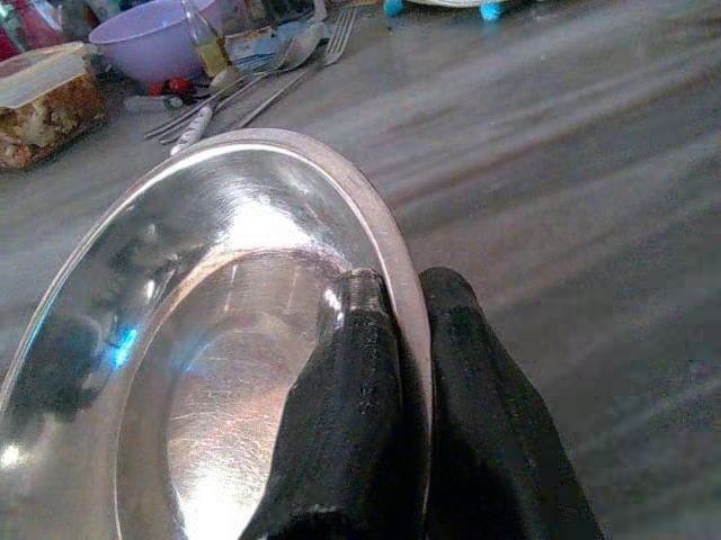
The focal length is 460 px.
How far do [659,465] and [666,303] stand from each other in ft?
0.165

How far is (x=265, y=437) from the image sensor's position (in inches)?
4.95

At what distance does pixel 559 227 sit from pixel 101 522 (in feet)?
0.599

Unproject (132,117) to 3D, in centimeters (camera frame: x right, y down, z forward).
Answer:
(-21.4, -13.6, 42.6)

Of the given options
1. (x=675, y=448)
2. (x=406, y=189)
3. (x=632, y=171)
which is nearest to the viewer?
(x=675, y=448)

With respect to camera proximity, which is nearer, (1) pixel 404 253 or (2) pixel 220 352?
(1) pixel 404 253

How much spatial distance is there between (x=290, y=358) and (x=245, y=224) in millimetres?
53

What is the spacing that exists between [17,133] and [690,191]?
46.5cm

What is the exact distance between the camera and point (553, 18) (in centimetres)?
32.5

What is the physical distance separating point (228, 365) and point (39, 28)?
0.573 m

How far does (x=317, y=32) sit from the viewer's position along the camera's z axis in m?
0.427

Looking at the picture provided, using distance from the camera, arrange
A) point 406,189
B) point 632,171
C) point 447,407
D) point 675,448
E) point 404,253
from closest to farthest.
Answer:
1. point 447,407
2. point 404,253
3. point 675,448
4. point 632,171
5. point 406,189

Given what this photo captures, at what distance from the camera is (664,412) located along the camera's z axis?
11.2 cm

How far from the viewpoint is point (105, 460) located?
0.153 meters

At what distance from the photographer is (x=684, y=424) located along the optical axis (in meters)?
0.109

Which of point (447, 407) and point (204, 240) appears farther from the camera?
point (204, 240)

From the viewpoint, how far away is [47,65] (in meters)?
0.381

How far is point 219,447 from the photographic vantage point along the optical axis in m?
0.134

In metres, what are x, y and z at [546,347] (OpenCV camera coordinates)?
(0.055, 0.025, 0.134)

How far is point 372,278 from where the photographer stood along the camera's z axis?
3.34 inches

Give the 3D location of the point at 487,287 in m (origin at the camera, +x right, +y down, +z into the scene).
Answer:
(0.044, 0.008, 0.157)

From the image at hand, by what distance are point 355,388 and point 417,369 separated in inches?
0.52

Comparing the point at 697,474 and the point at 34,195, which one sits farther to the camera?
the point at 34,195
